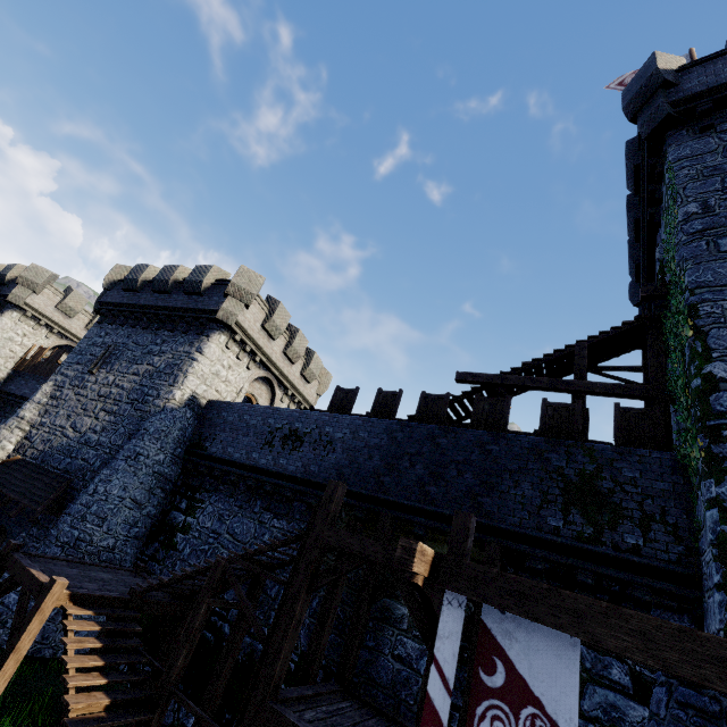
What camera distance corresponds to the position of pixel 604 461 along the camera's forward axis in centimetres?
898

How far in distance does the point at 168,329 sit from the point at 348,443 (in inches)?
483

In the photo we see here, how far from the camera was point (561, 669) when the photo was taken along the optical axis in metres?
4.12

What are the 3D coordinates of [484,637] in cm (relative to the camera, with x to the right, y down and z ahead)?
(151, 343, 455)

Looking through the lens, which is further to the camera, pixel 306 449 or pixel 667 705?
pixel 306 449

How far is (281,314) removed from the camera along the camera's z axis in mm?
20672

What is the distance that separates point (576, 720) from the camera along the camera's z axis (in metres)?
3.87

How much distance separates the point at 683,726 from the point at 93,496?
55.6ft

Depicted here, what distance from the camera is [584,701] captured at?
729 centimetres

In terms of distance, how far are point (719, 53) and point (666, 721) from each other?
56.1ft

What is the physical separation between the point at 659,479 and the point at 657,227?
9.88 meters

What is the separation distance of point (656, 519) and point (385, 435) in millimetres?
7141

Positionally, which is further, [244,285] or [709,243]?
[244,285]

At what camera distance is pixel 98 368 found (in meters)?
19.0

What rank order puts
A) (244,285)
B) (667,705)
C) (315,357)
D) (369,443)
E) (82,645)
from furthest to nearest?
(315,357) → (244,285) → (369,443) → (82,645) → (667,705)

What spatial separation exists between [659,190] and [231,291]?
58.7ft

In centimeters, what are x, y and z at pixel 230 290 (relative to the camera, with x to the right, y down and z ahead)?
(-667, -366, 1816)

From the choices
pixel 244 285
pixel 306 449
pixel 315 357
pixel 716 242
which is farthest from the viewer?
pixel 315 357

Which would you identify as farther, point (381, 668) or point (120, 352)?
point (120, 352)

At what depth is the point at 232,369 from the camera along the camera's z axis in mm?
19094

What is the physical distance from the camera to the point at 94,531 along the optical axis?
13.1 m

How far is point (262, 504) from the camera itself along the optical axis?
1323 centimetres

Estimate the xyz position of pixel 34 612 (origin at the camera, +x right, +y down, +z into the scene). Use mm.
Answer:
(-7011, 5316, 7750)
